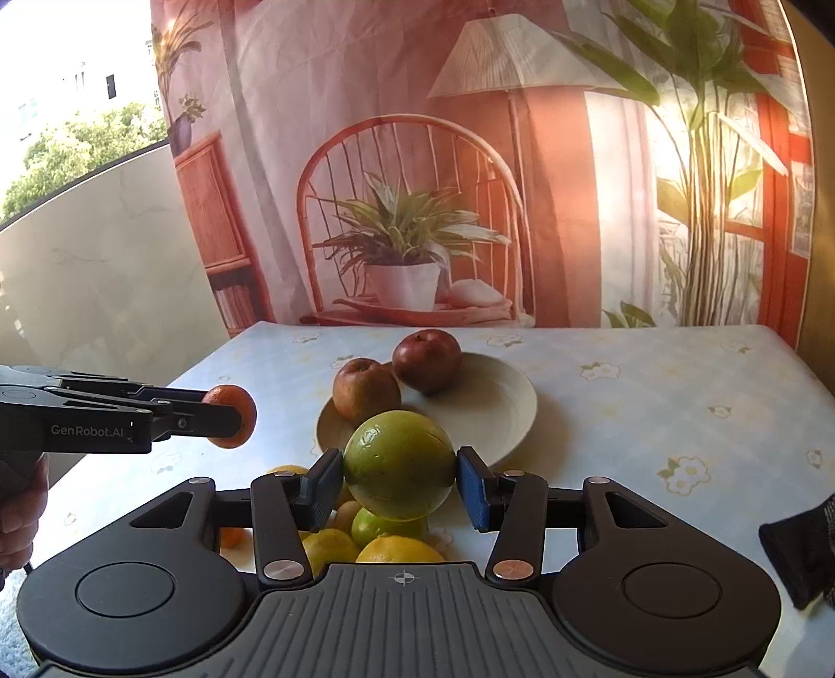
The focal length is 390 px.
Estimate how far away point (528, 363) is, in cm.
41.3
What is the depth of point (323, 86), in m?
0.51
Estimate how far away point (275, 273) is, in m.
0.76
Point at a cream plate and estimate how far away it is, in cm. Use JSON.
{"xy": [488, 408], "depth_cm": 34.7}
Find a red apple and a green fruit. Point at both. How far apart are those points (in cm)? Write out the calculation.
Red apple: at (427, 359), depth ≈ 36.1 cm
Green fruit: at (398, 467), depth ≈ 13.0 cm
Gap across the image ≈ 4.7 cm
Depth gap = 36.1 - 13.0 = 23.1 cm
Distance = √(gap across the image² + depth gap²) = √(4.7² + 23.1²) = 23.6 cm
